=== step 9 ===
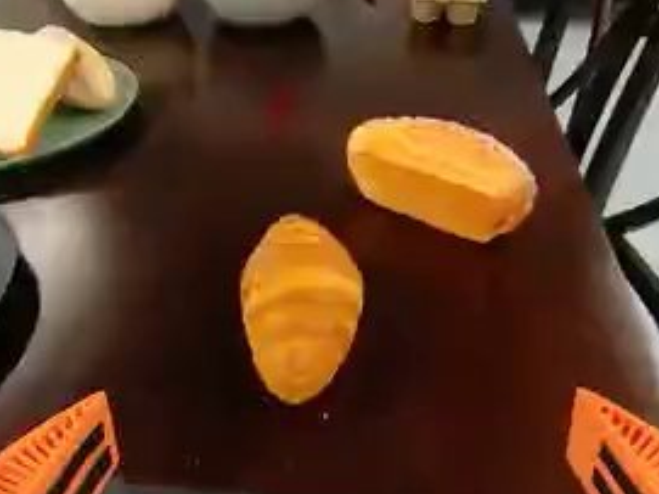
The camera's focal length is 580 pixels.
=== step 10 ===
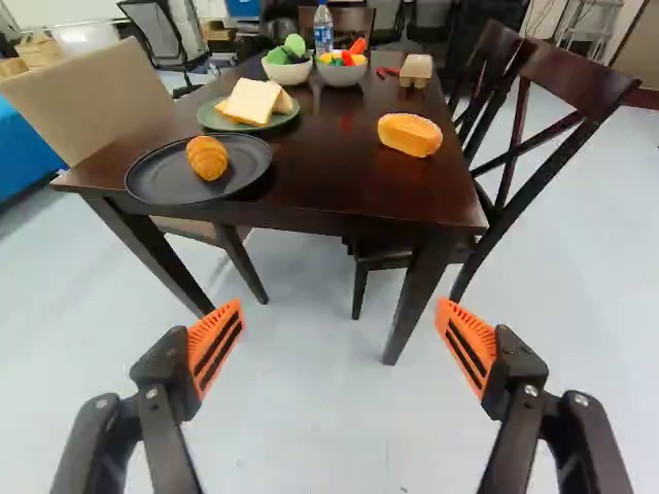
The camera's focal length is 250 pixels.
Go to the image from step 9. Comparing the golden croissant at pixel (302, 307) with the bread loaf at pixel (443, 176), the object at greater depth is the bread loaf.
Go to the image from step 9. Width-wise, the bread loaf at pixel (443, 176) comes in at 0.07m.
